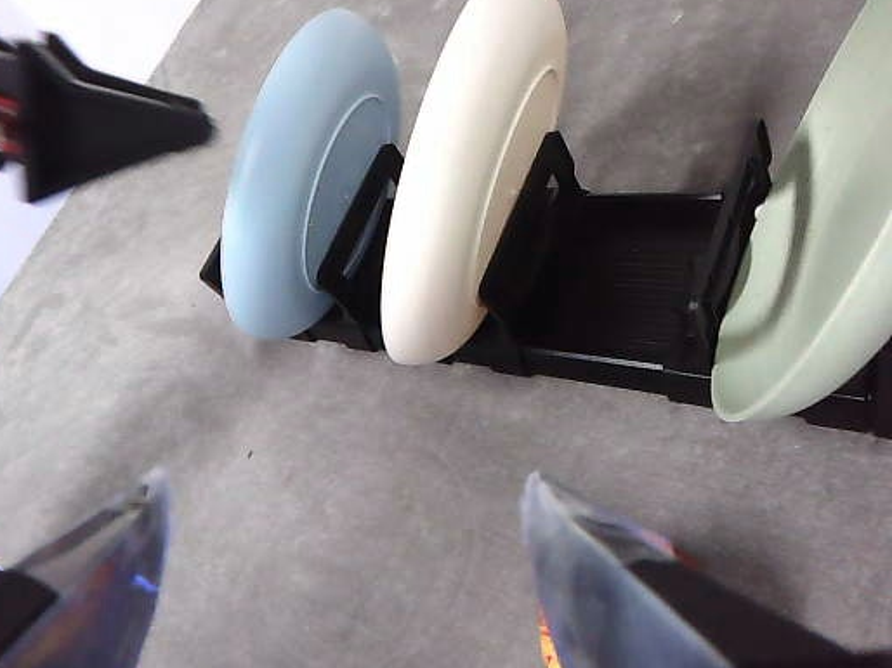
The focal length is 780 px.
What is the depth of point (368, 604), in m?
0.418
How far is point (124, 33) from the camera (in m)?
1.278
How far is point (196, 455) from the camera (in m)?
0.558
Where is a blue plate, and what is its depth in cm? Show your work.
Location: (323, 118)
Endpoints: (245, 330), (363, 19)
Size in pixels = sqrt((363 - 245)**2 + (330 - 19)**2) = 333 px
True size ~ 18.3 cm
Distance from the camera = focal length * true size / size in pixels = 780 * 18.3 / 333 = 42.9 cm
